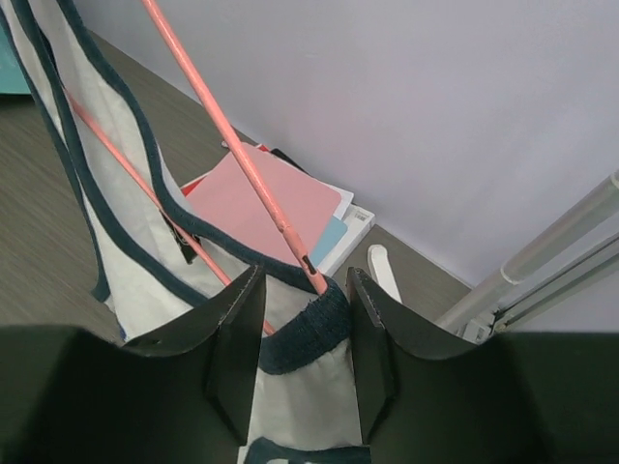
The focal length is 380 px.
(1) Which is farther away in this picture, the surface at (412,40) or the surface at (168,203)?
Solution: The farther one is the surface at (412,40).
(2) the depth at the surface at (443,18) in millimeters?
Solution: Somewhere near 469 millimeters.
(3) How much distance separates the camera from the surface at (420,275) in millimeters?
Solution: 671 millimeters.
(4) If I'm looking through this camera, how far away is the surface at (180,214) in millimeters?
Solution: It's roughly 200 millimeters from the lens.
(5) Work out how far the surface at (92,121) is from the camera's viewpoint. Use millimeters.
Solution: 208 millimeters, roughly.
